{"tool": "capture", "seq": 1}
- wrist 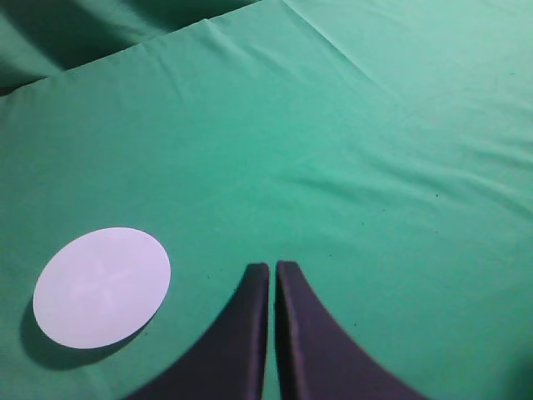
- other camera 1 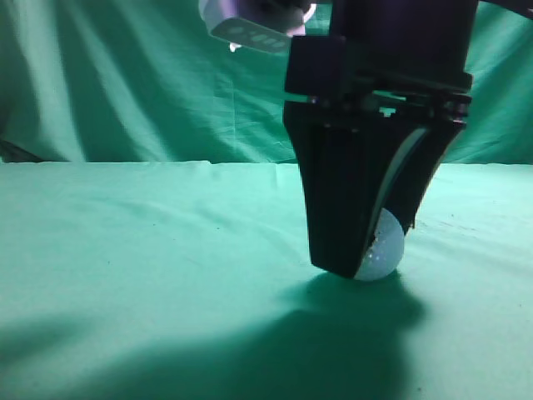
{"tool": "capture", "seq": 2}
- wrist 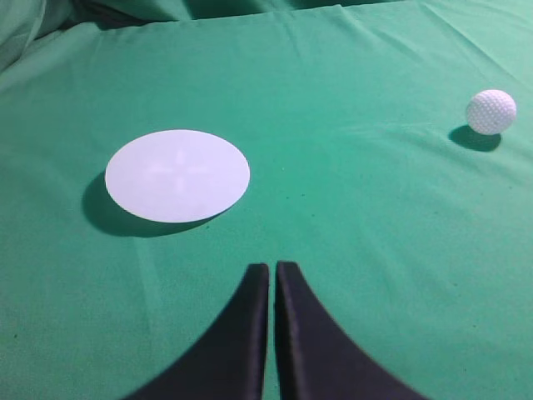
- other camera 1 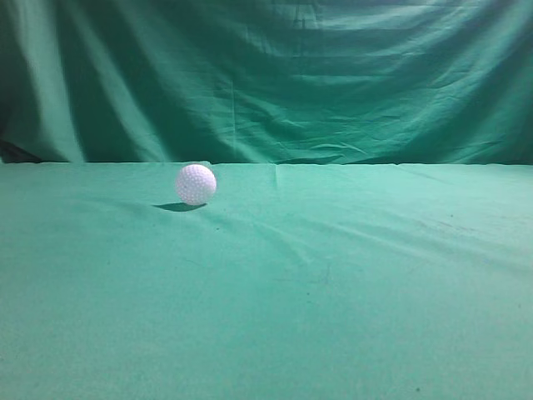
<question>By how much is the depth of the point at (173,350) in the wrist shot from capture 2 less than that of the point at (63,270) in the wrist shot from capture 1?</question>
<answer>147 millimetres.</answer>
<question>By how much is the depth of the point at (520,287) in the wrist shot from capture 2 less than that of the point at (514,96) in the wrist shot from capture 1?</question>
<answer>205 millimetres.</answer>
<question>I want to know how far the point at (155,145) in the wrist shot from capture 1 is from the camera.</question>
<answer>Approx. 495 millimetres.</answer>
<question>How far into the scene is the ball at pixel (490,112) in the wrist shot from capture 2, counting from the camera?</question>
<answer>Approx. 356 millimetres.</answer>
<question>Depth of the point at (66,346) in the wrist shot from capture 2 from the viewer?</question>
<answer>Approx. 240 millimetres.</answer>
